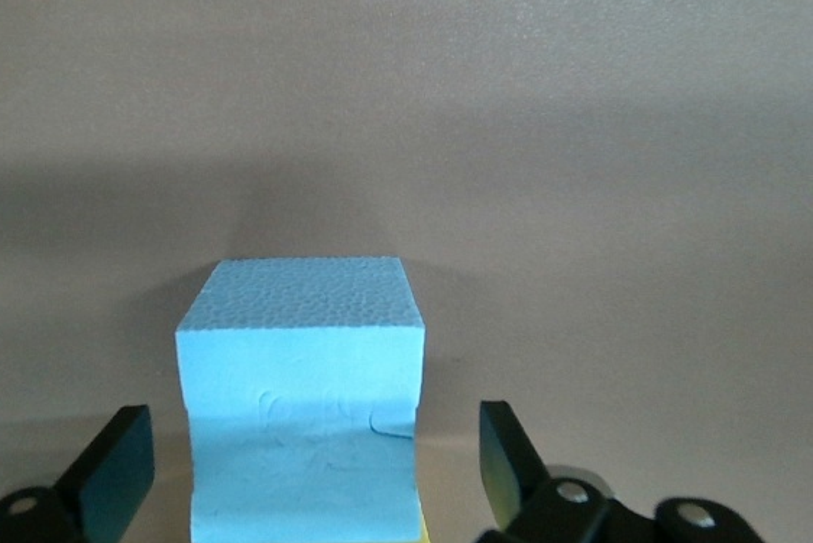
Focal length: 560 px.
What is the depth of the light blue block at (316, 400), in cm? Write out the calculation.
True span ≈ 5.5 cm
Endpoints: (185, 404), (418, 398)
Apparent span = sqrt((418 - 185)^2 + (404 - 398)^2) = 233 px
Depth = focal length * true span / apparent span = 560 * 5.5 / 233 = 13.2 cm
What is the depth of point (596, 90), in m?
0.180
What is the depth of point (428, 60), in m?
0.177
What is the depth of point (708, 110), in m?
0.182
